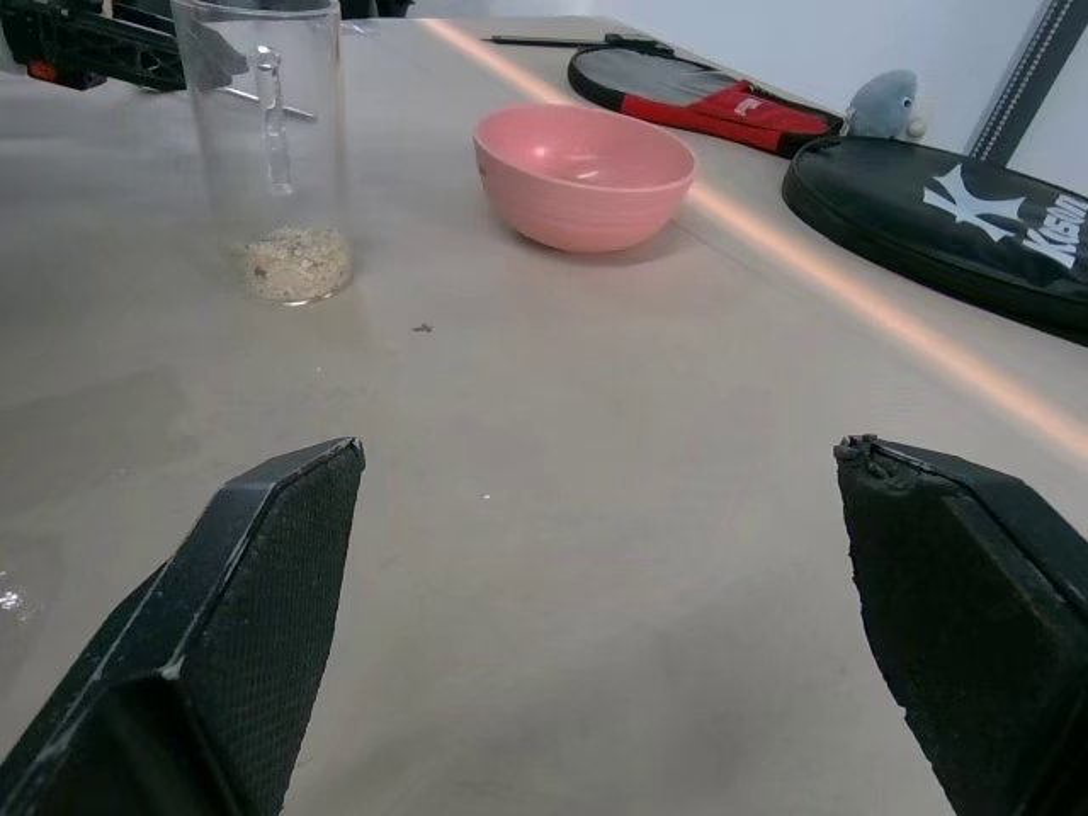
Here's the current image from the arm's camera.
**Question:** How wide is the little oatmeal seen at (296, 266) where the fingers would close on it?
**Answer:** 38 mm

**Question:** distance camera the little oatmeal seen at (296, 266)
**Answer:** About 331 mm from the camera.

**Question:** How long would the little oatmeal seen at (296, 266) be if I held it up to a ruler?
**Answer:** It measures roughly 54 mm.

